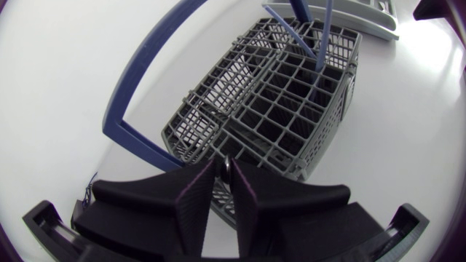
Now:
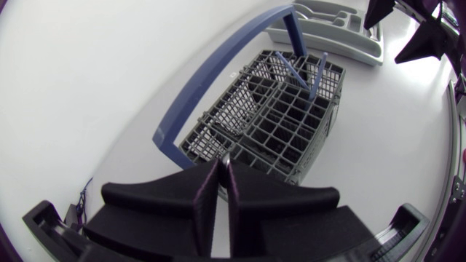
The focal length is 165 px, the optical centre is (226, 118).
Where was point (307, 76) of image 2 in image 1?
[314, 43]
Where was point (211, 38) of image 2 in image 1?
[212, 19]
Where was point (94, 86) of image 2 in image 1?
[91, 77]
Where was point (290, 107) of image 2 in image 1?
[291, 80]
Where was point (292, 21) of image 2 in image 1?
out of view
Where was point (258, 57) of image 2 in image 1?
[255, 26]
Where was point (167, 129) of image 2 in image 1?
[109, 109]
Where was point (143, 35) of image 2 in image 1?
[139, 21]
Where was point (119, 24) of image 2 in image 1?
[113, 13]
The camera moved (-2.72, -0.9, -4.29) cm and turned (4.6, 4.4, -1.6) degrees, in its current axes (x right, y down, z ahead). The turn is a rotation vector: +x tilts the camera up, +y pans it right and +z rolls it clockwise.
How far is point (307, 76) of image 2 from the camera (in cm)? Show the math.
Same point in image 1: (314, 43)
Lens distortion: too large to triangulate
Depth ≈ 20.3 cm
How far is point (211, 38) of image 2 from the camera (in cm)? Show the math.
Same point in image 1: (212, 19)
Lens distortion: too large to triangulate
Depth ≈ 65.9 cm
